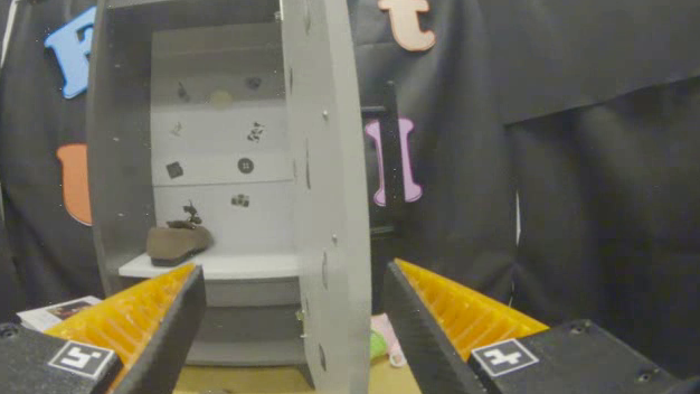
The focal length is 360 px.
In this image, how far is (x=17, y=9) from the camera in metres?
0.734

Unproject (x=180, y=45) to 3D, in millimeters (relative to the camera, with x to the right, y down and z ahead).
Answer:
(-418, -424, 749)

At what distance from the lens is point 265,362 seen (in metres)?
0.672

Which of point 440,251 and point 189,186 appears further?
point 440,251

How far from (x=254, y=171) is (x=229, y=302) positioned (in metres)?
0.406

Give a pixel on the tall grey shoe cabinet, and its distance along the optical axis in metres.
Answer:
(142,144), 0.719 metres

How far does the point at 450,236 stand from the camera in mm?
1185

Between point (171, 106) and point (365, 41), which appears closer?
point (171, 106)

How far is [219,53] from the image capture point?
772 mm

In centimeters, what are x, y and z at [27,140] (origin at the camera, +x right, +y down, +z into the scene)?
(-108.2, -15.4, 84.5)

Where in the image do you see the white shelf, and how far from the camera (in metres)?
(243,266), 0.665 metres

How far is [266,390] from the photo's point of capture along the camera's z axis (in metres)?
0.669

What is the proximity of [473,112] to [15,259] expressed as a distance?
5.778 feet

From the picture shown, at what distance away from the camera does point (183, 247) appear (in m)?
0.658

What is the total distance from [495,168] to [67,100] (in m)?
1.488

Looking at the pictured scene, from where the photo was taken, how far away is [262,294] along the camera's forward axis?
0.886 m

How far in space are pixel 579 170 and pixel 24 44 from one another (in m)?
1.902

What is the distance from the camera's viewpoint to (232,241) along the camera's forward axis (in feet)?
2.709
